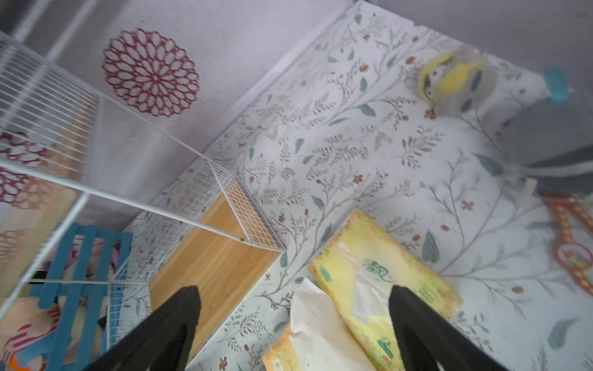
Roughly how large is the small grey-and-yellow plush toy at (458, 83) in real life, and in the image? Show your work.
True size ≈ 7.5 cm
Edge pixels: (436, 57), (478, 106)
Apparent size = √((478 - 436)² + (106 - 57)²) = 65 px
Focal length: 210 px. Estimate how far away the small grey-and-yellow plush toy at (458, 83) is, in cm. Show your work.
Depth = focal length × true size / apparent size = 210 × 7.5 / 65 = 24.2 cm
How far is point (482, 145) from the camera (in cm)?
24.4
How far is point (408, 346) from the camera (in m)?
0.08
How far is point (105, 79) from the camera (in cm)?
42.0
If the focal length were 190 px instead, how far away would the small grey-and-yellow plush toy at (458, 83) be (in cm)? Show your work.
Depth = focal length × true size / apparent size = 190 × 7.5 / 65 = 21.9 cm
